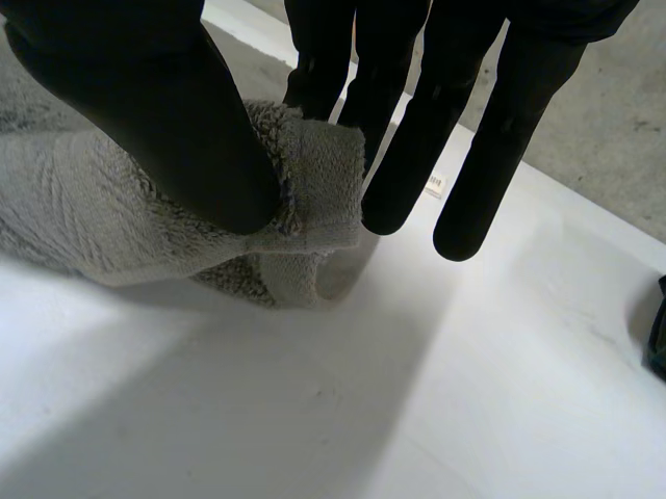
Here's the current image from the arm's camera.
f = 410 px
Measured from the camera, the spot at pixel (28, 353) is 10.8 centimeters away.
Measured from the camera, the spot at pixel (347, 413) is 13.2 centimeters away.
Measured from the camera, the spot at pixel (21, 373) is 10.4 centimeters away.
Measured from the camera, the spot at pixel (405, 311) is 18.1 centimeters away.
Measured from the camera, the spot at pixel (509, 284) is 24.2 centimeters away.
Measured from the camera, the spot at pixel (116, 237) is 11.6 centimeters away.
